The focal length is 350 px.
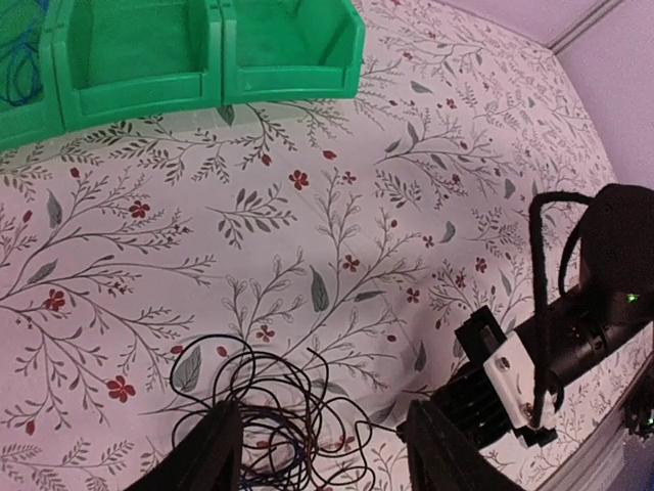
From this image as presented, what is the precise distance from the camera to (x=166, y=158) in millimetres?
246

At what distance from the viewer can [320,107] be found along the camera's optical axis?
0.31m

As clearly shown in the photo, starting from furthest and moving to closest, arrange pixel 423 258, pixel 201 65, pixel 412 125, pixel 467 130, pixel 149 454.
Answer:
pixel 467 130 > pixel 412 125 > pixel 423 258 > pixel 201 65 > pixel 149 454

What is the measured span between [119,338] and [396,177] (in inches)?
10.52

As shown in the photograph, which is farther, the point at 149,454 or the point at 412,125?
the point at 412,125

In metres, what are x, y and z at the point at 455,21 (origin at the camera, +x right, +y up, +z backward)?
(0.217, 0.360, -0.469)

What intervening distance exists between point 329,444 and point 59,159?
0.984 ft

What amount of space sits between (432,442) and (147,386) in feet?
0.65

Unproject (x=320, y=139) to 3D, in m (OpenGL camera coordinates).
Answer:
(-0.003, 0.089, -0.299)

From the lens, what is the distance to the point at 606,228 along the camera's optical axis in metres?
0.13

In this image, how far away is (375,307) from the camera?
27.2 cm

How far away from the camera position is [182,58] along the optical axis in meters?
0.27

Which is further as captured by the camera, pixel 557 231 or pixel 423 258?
pixel 557 231

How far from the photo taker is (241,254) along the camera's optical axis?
0.25 m

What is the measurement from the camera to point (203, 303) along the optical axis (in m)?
0.23

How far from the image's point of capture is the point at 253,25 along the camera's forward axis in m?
0.31

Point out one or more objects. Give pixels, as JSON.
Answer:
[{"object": "cables", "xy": [257, 404]}, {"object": "blue wire", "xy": [15, 72]}]

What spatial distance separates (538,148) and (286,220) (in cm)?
40.5
